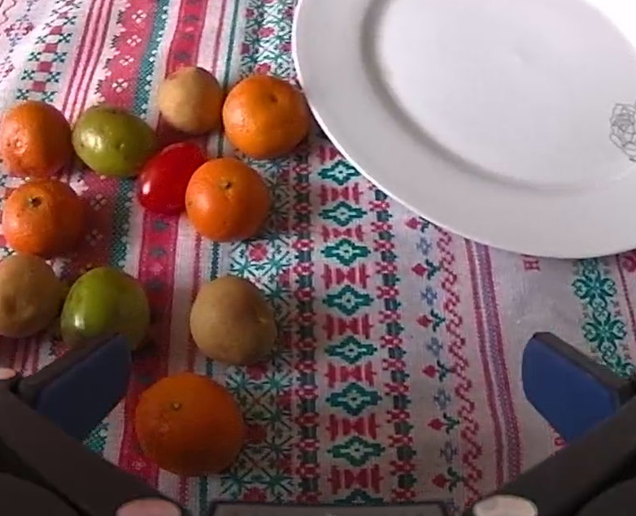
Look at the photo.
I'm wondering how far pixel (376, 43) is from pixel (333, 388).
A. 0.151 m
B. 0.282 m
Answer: A
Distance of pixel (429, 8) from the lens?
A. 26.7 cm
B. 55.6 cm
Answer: A
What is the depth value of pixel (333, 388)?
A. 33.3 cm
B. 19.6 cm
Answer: B
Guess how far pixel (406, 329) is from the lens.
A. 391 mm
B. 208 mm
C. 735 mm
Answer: B
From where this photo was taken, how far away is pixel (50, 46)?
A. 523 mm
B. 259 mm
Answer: B
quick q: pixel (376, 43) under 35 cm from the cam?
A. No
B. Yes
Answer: B
